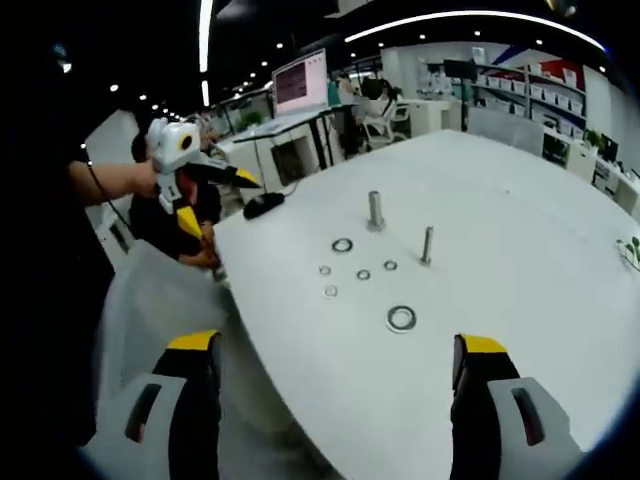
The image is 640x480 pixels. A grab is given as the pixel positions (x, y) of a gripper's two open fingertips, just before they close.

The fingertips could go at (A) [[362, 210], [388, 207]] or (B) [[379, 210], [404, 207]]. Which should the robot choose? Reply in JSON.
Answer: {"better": "A", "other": "finger_hits_object"}

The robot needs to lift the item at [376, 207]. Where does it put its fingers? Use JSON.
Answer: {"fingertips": [[364, 211], [386, 207]]}

